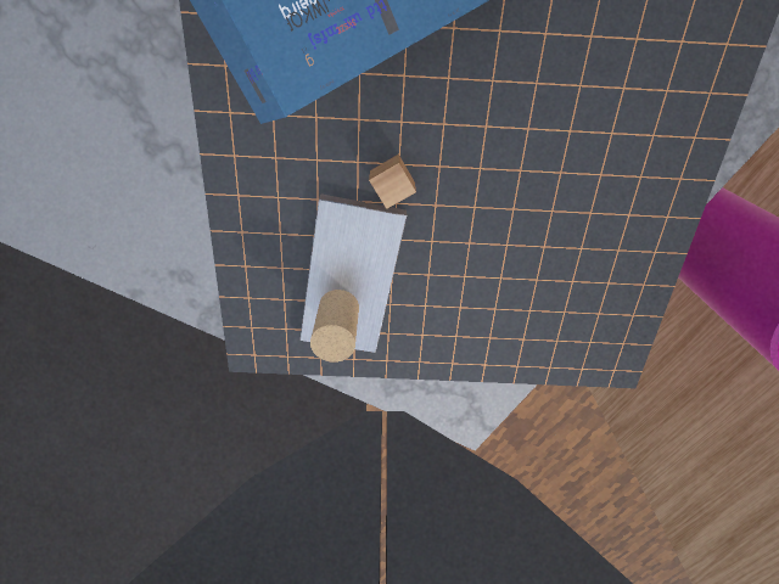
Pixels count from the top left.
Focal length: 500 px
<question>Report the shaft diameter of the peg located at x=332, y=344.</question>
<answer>2.8cm</answer>
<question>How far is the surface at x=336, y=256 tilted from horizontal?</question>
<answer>0°</answer>
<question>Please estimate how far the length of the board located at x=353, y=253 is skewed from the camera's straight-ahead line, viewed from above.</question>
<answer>11°</answer>
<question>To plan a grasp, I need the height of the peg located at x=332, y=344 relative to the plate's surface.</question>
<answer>4.4cm</answer>
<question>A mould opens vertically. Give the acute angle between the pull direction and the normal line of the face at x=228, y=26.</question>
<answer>56°</answer>
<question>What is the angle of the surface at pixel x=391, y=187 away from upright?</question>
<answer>90°</answer>
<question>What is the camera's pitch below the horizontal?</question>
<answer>61°</answer>
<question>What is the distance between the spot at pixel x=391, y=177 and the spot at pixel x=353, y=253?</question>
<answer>6.0cm</answer>
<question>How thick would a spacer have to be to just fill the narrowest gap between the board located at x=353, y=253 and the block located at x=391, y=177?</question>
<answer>0.6cm</answer>
